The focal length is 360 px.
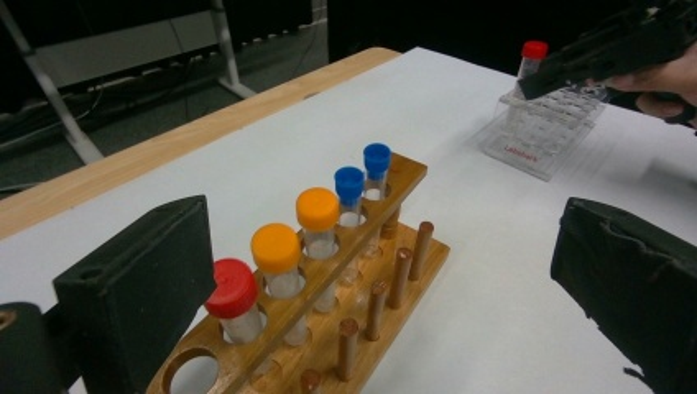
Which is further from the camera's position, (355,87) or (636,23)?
(355,87)

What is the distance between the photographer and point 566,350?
0.248 meters

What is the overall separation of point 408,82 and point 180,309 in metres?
0.544

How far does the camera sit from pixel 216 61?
2133 mm

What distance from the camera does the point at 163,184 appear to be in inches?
14.72

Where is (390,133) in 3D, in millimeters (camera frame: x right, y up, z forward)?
(55, 80, 454)

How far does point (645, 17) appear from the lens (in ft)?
0.999

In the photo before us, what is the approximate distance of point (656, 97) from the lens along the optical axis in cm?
31.7

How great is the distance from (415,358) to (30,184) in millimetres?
1612

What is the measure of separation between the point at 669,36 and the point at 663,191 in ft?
0.581

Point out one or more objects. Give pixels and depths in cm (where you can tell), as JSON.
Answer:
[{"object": "clear tray", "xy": [543, 137]}, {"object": "wooden rack", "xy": [329, 271], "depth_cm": 19.2}]

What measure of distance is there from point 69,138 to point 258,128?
1479mm

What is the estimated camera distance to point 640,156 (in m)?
0.421

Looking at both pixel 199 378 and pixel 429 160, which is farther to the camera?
pixel 429 160

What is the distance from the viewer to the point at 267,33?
2.343 meters

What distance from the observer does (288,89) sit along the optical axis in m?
0.585

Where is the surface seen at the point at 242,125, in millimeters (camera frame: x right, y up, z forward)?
(-147, 100, 500)

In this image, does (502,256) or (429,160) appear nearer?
(502,256)
